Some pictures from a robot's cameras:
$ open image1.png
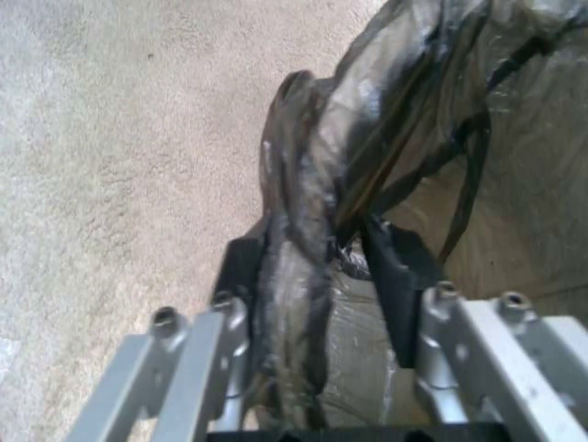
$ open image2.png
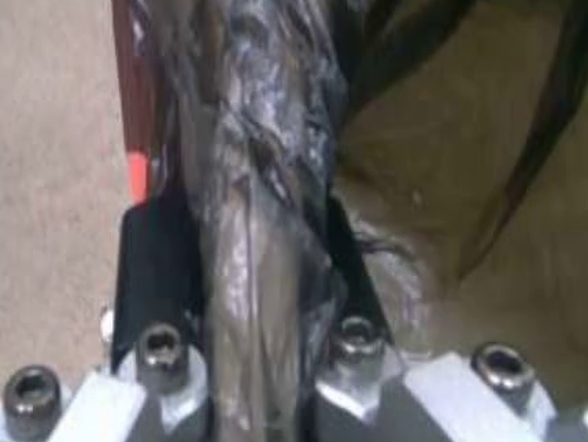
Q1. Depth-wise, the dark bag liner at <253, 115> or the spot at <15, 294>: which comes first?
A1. dark bag liner at <253, 115>

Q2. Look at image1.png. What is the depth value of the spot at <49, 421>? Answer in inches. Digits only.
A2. 11.1

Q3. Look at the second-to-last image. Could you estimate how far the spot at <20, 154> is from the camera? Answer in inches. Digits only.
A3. 12.7

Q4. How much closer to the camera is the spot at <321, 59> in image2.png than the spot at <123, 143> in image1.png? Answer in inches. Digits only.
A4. 9.2

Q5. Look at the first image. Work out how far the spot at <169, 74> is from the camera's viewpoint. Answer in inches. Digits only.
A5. 15.0

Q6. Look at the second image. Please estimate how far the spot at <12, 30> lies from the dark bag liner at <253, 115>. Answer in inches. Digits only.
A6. 21.6

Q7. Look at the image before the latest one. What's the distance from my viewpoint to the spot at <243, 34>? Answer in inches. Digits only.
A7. 16.5

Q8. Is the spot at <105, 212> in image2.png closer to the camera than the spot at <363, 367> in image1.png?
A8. Nope

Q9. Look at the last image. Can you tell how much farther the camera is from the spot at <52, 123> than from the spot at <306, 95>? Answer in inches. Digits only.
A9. 17.7

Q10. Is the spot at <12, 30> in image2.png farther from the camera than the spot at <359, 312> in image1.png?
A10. Yep

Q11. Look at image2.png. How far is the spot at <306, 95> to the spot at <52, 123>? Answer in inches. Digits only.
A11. 19.7

